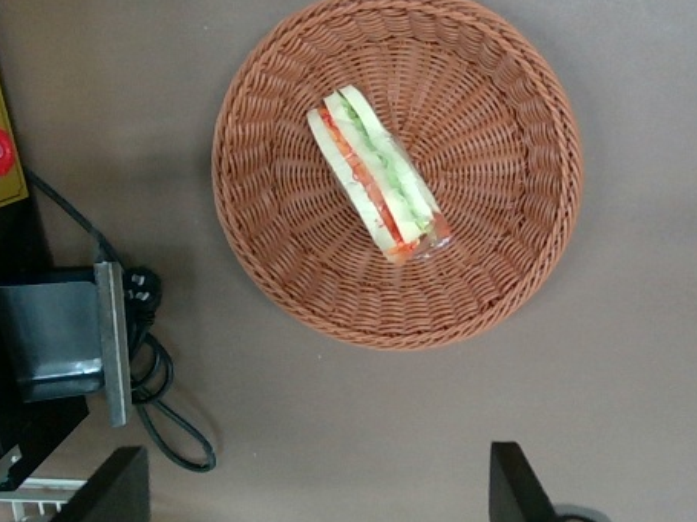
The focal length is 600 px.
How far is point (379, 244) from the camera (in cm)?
41.1
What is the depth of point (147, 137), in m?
0.52
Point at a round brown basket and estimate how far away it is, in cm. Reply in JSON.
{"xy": [498, 86], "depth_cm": 48.1}
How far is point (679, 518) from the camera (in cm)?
59.2
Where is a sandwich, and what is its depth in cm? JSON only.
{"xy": [371, 172], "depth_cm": 42.9}
